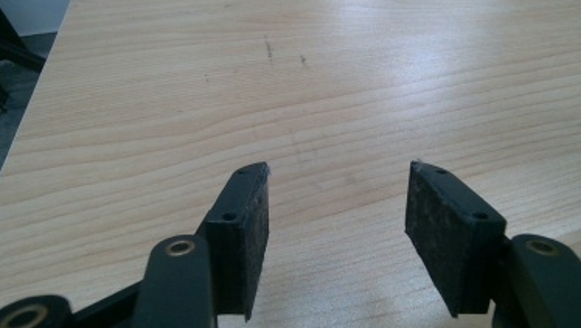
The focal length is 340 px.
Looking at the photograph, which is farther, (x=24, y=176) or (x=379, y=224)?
(x=24, y=176)

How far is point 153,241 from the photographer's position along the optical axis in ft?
0.479

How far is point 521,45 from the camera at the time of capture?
0.749ft

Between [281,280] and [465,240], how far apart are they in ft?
0.263

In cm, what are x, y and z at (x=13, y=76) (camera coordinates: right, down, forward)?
(-100.1, -31.4, 125.6)

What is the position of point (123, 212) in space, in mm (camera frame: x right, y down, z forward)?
(-76, 22, 157)

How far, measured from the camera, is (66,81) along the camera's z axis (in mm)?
223

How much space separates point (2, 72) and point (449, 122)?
1607 millimetres

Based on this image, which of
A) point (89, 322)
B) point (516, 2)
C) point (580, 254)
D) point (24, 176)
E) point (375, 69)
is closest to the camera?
point (89, 322)

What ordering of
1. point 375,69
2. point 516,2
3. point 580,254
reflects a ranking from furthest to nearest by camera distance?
point 516,2, point 375,69, point 580,254

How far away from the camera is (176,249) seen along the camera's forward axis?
0.069m

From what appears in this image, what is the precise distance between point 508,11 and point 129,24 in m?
0.297

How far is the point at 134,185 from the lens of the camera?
16.6cm

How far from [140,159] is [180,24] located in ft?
0.450

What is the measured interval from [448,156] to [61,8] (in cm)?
152.1

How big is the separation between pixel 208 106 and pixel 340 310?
13.5 cm

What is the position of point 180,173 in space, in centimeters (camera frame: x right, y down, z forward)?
(-5.4, 0.5, 17.0)

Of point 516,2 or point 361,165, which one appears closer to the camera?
point 361,165

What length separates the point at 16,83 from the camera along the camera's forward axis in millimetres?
1236

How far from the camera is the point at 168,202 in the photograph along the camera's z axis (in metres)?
0.159

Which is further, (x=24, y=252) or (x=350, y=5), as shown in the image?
(x=350, y=5)

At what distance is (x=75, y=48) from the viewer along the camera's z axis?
247mm

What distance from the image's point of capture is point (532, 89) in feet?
0.651
